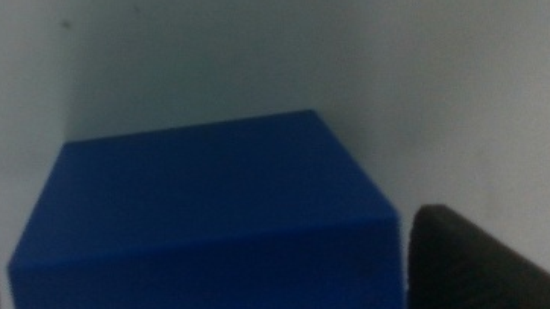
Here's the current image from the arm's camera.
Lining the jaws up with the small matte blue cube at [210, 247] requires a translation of 0.0 inches to the right and 0.5 inches up.
